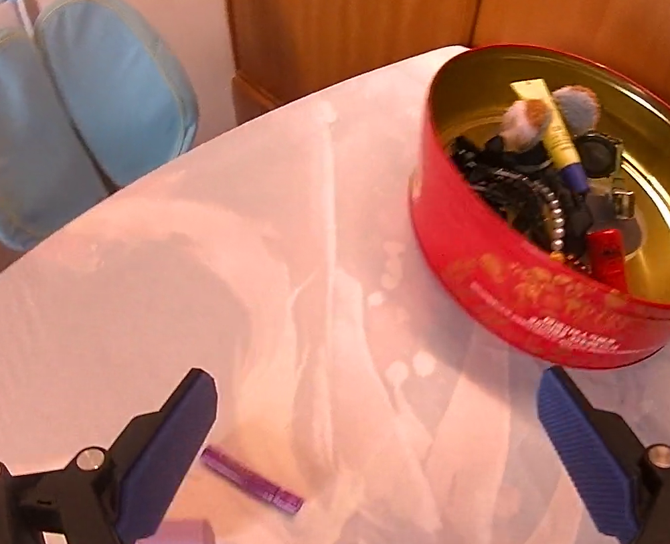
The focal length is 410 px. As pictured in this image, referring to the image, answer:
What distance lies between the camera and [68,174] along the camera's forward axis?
58.7 centimetres

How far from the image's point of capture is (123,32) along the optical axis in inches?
20.36

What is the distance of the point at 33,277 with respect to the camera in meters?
0.270

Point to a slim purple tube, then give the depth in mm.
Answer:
[252,480], 194 mm

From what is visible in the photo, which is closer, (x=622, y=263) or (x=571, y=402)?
(x=571, y=402)

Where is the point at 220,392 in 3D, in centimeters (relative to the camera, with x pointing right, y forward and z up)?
(-6.8, 22.7, -7.0)

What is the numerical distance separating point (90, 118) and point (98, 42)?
0.424 ft

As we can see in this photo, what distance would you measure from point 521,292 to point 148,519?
19.2cm

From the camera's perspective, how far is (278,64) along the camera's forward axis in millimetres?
871

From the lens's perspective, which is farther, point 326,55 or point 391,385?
point 326,55

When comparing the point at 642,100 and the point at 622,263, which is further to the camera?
the point at 642,100

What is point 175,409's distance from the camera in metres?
0.091

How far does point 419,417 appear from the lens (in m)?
0.217

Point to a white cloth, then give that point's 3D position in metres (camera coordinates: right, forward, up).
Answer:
(392, 290), at (0.037, 0.262, -0.012)

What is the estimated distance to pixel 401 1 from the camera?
0.486 meters

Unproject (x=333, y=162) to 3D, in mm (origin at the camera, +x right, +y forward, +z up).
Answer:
(-2, 326, 88)

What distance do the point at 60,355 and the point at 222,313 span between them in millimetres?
127

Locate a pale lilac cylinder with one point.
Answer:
(178, 539)

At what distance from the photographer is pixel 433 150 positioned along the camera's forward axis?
21.7cm

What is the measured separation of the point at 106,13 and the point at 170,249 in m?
0.508
